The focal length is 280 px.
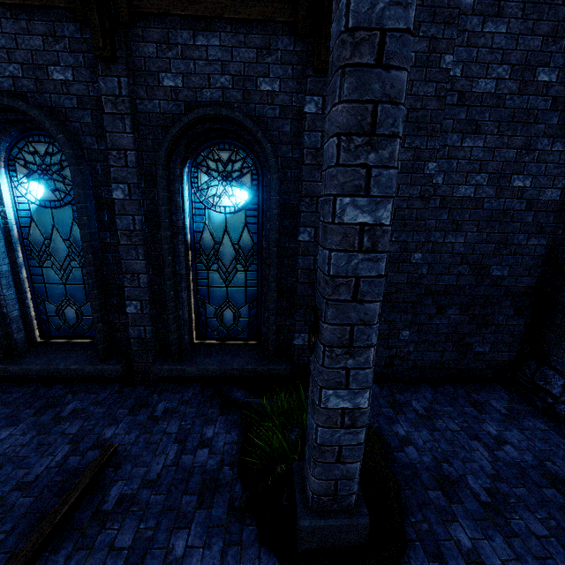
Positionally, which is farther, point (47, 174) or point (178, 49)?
point (47, 174)

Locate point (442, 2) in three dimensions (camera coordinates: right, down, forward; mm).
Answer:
(2304, -4031, 4062)

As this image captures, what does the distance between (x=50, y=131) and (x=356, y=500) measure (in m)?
6.05

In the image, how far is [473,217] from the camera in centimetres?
490

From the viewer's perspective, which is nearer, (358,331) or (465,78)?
(358,331)

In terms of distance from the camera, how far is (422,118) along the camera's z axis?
175 inches

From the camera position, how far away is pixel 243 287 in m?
5.45

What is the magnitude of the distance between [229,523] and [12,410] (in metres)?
4.20

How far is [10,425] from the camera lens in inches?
171

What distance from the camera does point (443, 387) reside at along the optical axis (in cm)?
564

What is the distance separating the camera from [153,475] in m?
3.63

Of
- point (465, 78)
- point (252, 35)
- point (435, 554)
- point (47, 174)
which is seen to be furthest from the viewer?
point (47, 174)

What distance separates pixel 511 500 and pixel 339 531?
2.39 meters

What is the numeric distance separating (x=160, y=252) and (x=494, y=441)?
20.1ft

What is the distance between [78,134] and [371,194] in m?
4.68

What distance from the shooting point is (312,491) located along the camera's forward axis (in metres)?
2.75

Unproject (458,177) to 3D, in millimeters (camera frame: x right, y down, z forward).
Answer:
(2939, -1746, 4715)

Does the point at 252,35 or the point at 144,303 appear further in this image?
the point at 144,303

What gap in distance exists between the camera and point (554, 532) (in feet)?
10.2

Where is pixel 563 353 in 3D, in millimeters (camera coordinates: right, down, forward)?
(4949, 1251, 4973)

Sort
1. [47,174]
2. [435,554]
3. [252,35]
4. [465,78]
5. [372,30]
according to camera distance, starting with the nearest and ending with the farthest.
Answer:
1. [372,30]
2. [435,554]
3. [252,35]
4. [465,78]
5. [47,174]

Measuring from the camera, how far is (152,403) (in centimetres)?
493

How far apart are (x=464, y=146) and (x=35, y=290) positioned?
26.2 feet
